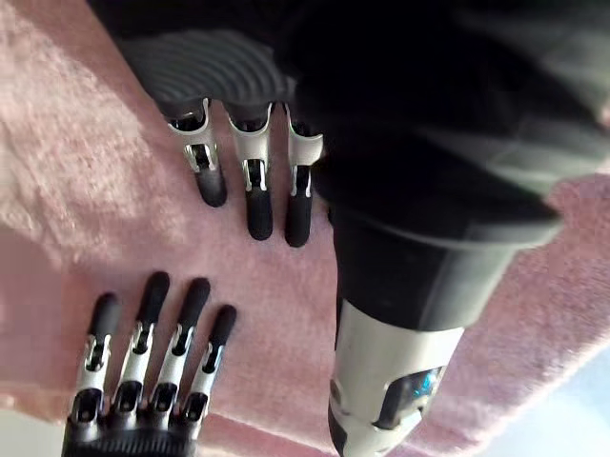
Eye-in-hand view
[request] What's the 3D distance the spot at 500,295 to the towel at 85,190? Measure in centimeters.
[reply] 24.8 cm.
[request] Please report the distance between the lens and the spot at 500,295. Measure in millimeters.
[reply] 169 mm.
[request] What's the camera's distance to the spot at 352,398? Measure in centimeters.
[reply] 8.2 cm.
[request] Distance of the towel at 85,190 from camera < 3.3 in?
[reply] No.
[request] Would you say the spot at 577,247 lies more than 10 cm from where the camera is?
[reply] Yes.
